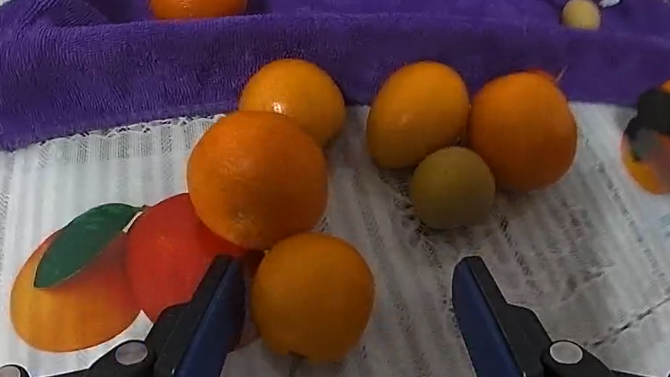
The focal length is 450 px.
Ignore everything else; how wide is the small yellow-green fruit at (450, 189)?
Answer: 2.7 cm
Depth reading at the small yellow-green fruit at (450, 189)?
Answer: 13.3 cm
